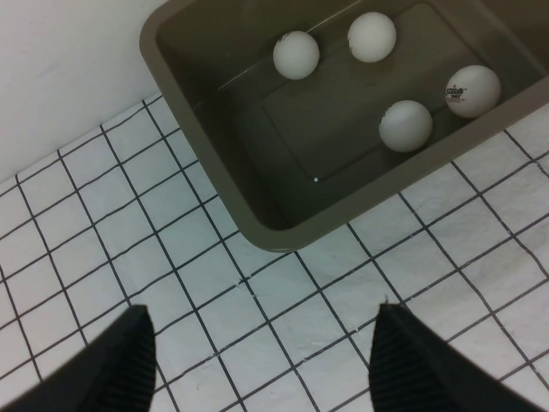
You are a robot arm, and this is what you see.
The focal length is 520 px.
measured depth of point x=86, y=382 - 8.1 cm
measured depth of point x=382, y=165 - 43.0 cm
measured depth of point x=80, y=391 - 7.9 cm
